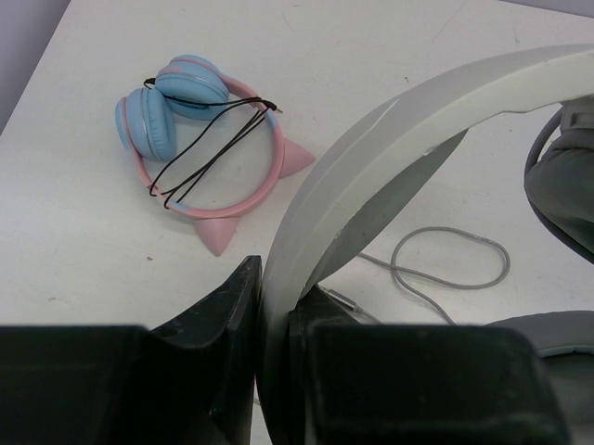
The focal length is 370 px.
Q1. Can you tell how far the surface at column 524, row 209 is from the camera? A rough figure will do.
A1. I'd say 44 centimeters.

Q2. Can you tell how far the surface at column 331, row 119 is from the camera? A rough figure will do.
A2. I'd say 48 centimeters.

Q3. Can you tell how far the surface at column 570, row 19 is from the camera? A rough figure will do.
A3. I'd say 52 centimeters.

